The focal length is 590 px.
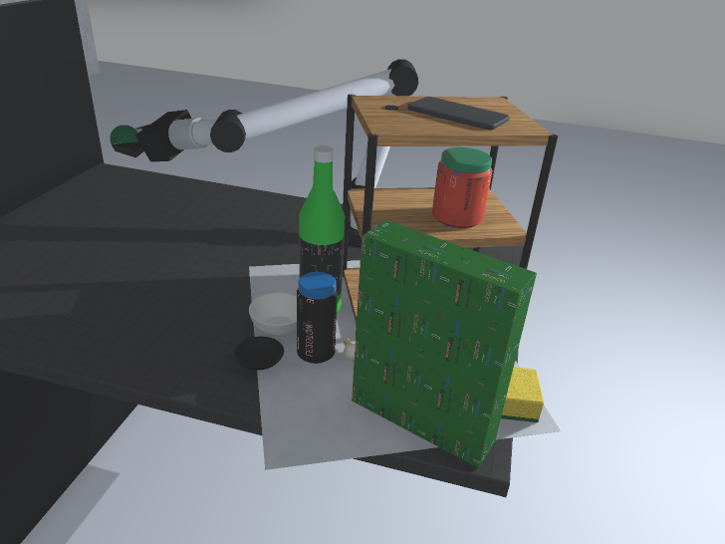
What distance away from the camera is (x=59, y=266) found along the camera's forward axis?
113.8cm

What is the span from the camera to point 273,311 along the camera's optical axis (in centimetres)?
103.5

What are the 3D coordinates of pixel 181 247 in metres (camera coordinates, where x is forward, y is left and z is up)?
(1.225, 0.376, 0.051)

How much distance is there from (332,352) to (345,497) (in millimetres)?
954

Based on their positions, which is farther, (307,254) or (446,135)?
(307,254)

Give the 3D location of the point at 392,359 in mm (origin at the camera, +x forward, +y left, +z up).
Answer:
(787, -41, -116)

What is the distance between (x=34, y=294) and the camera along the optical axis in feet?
3.469

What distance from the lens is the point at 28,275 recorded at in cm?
110.7

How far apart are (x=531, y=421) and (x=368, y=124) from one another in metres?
0.495

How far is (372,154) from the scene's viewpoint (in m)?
0.822

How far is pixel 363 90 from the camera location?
3.510 ft

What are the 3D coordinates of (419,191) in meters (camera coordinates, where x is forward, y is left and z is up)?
(1.077, -0.106, 0.148)

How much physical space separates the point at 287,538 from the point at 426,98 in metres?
1.242

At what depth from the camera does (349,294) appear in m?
1.101

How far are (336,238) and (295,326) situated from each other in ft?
0.524

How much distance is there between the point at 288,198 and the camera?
145.4 cm

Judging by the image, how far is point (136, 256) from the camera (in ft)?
3.888

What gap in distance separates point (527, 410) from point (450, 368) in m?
0.187

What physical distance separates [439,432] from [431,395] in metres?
0.061
